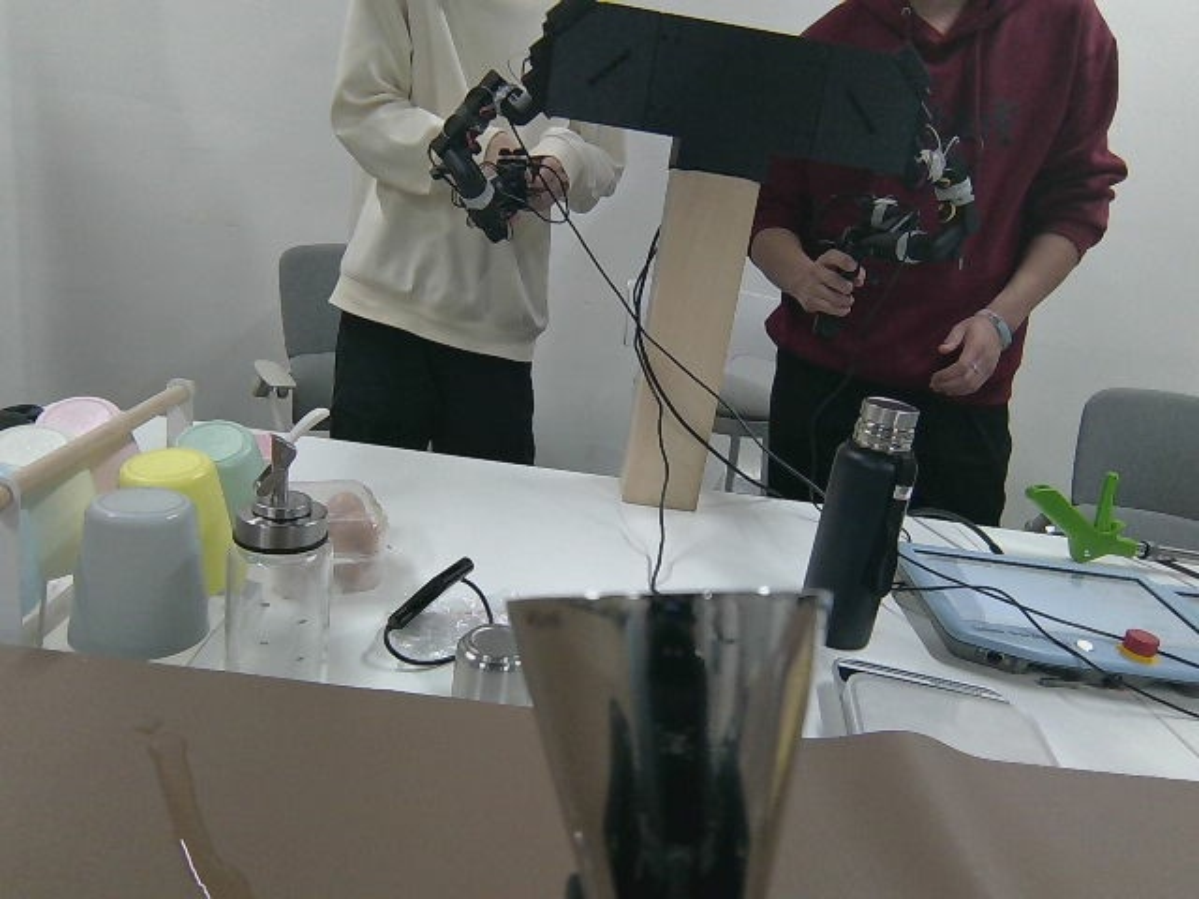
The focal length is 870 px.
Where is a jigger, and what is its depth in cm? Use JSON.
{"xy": [667, 693], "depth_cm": 12.3}
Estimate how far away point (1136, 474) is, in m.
1.808
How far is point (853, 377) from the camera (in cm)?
143.1
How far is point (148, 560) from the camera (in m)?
0.484
